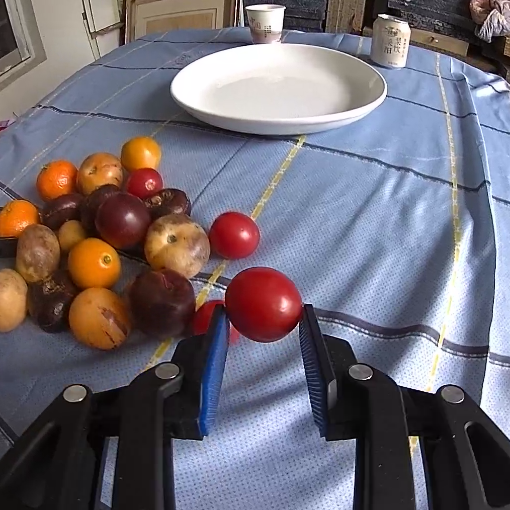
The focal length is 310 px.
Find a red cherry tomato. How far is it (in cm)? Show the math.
Pixel: (261, 300)
Opposite edges: (235, 276), (289, 331)
Size in pixels = √((289 - 235)² + (331 - 276)²) = 77 px
Actual size ≈ 3.0 cm
Depth = focal length · actual size / size in pixels = 310 · 3.0 / 77 = 12.1 cm
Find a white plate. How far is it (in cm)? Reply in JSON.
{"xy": [253, 88], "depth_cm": 36.8}
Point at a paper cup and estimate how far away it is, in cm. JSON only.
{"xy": [264, 16], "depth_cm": 44.7}
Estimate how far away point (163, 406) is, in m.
0.06
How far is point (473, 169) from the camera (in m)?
0.26
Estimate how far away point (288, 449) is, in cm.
12.7
